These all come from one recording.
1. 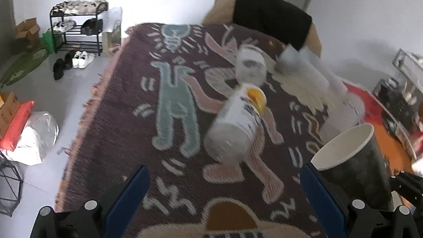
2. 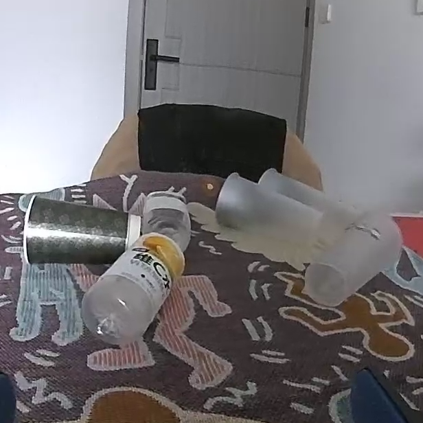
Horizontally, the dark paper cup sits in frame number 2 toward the left.
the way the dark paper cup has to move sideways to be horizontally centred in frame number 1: left.
